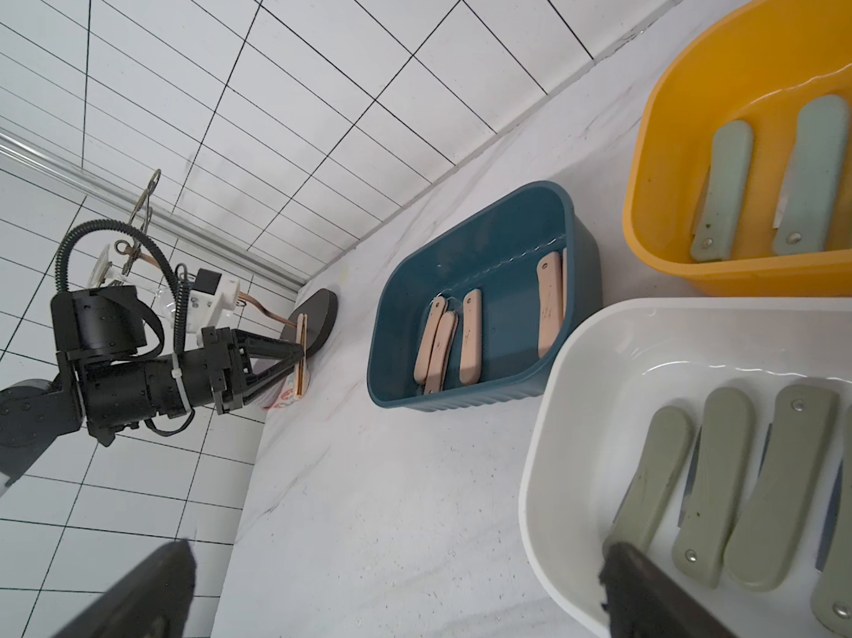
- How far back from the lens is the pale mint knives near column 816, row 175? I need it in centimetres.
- 23.6 centimetres.
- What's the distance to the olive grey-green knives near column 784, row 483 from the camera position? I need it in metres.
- 0.205 metres.
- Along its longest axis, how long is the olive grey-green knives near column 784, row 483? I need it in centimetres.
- 9.9 centimetres.
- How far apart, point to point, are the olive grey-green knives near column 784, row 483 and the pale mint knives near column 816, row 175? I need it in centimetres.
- 16.3 centimetres.
